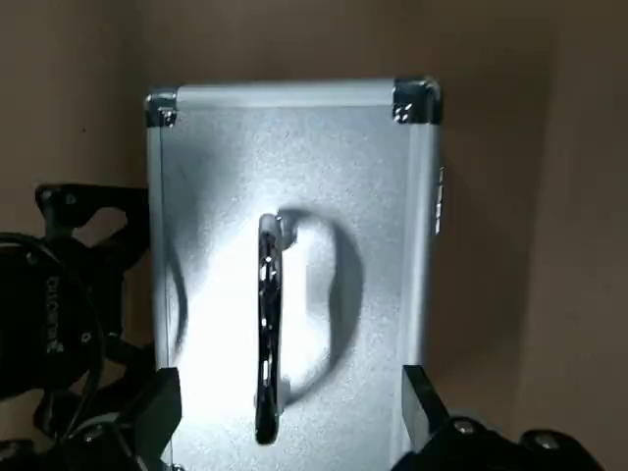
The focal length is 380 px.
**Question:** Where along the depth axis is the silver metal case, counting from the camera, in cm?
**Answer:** 18.4

